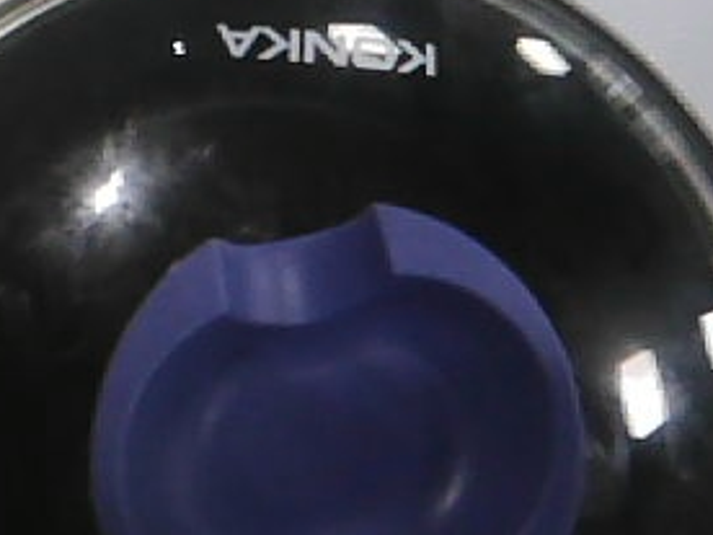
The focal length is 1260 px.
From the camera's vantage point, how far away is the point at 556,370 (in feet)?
0.52

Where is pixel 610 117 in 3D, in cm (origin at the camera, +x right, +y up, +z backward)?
(4.3, 2.5, -21.1)

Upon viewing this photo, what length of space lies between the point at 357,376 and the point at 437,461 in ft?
0.05

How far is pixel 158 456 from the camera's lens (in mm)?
152

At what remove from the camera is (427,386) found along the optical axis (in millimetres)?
162

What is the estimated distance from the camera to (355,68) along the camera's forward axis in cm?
20.4

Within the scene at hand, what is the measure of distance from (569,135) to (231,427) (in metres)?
0.09

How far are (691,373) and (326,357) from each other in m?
0.08

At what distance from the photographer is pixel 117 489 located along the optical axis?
150mm

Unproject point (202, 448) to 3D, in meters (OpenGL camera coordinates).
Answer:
(-0.019, -0.022, -0.155)

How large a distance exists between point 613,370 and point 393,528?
0.214 ft

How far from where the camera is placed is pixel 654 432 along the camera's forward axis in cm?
21.0

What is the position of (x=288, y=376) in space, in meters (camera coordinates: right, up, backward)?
(-0.009, -0.014, -0.159)

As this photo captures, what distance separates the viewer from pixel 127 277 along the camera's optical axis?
0.632 feet

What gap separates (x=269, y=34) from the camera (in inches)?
8.01

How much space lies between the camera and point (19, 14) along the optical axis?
0.656ft
